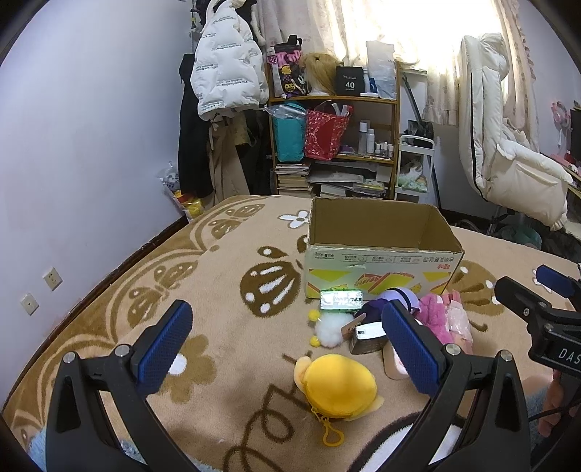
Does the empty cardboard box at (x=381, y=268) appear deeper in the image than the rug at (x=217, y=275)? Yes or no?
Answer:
No.
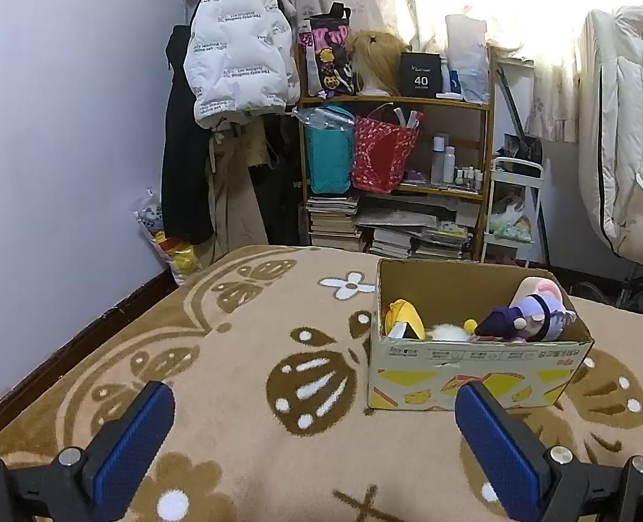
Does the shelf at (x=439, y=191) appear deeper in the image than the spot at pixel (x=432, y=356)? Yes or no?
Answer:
Yes.
